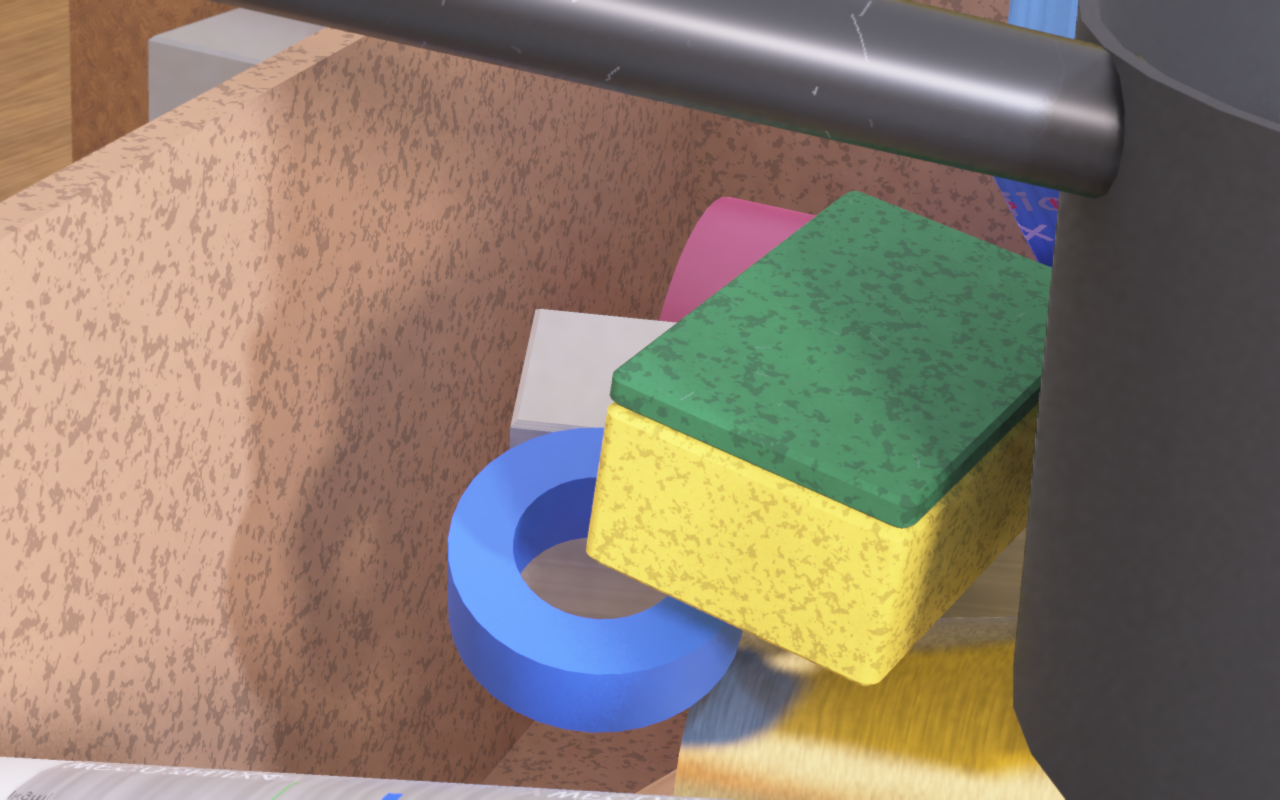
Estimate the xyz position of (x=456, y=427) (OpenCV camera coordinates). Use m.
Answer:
(-0.043, 0.006, 0.699)

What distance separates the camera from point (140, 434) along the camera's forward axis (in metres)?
0.545

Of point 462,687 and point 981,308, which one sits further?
point 462,687

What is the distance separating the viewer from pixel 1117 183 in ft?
1.408

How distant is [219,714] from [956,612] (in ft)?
0.491

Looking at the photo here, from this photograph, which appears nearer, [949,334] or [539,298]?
[949,334]

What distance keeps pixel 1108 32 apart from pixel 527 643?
15.8 centimetres

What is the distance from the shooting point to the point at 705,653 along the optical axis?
0.533 metres

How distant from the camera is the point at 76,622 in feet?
1.753

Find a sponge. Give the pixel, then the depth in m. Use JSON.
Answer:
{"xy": [832, 436], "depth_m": 0.490}

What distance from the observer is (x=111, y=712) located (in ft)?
1.818

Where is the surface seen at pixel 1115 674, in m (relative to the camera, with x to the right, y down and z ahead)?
(0.070, 0.041, 0.441)

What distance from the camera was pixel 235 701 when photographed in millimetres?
607

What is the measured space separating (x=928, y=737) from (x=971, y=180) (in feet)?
1.045

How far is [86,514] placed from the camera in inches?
20.89

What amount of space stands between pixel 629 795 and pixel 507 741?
1.234ft

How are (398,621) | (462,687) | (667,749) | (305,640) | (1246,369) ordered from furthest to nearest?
(667,749)
(462,687)
(398,621)
(305,640)
(1246,369)

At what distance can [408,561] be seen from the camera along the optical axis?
685mm
